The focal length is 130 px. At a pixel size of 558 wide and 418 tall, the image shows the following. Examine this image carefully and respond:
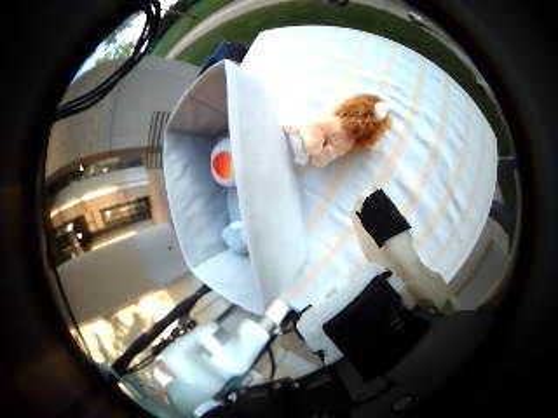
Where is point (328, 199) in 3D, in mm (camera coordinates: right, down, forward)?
(92, -11, 230)

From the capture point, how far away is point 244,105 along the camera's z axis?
0.116 m

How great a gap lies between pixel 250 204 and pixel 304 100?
0.232 metres

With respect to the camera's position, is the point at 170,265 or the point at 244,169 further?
the point at 170,265

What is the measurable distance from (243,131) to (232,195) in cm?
24.9

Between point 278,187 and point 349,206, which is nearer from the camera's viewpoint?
point 278,187

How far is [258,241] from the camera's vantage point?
136mm

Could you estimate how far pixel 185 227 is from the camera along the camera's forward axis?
0.269 meters

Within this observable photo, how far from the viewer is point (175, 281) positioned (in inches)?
91.86

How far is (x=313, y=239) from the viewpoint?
0.261m

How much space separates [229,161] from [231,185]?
0.054 m

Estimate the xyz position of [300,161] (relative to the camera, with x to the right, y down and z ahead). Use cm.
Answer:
(3.9, -7.4, 21.3)

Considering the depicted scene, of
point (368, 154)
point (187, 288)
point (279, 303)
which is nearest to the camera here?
point (368, 154)

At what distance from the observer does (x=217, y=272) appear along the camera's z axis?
0.258m

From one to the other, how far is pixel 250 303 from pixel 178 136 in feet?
1.210

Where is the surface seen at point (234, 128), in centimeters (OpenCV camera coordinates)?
(-3.9, -7.0, 10.6)

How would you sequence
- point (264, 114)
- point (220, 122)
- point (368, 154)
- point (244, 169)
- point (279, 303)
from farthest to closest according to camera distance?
point (279, 303)
point (220, 122)
point (368, 154)
point (264, 114)
point (244, 169)

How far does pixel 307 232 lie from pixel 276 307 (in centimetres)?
28.3

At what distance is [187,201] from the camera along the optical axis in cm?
27.3

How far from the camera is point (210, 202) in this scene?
32.0 centimetres

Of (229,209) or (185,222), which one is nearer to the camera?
(185,222)

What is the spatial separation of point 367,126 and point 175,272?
152.23 inches

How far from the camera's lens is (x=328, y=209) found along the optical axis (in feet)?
0.767
